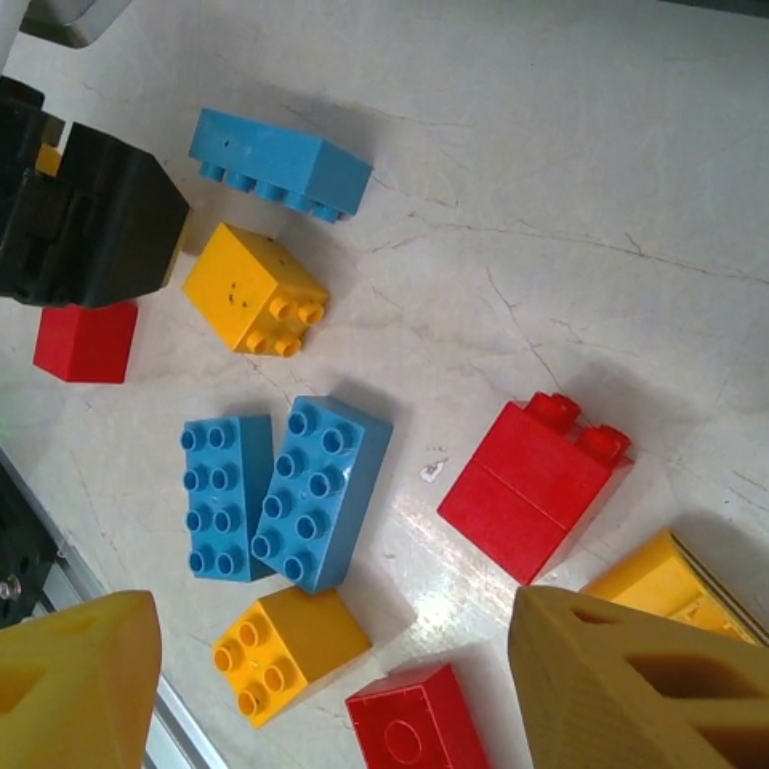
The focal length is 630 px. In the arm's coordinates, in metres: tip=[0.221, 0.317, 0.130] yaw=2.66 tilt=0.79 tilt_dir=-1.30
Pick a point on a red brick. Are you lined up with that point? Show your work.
Red brick: at (534, 486)
Going straight down, the gripper lands at: (520, 541)
Offset right in the picture ≈ 0.005 m
Offset up in the picture ≈ 0.015 m
Picture right, in the arm's axes = (cos(yaw), sin(yaw)) = (cos(2.66), sin(2.66)) = (-0.886, 0.463)
Picture up, in the arm's axes = (-sin(yaw), cos(yaw)) = (-0.463, -0.886)
Move = offset right · picture right + offset up · picture up = 0.005 · (-0.886, 0.463) + 0.015 · (-0.463, -0.886) = (-0.011, -0.011) m
New position = tip + move = (0.221, 0.317) + (-0.011, -0.011) = (0.210, 0.306) m
Distance to move = √((-0.011)² + (-0.011)²) = 0.016 m
Lined up (within 0.02 m)? 0.016 < 0.02, so yes
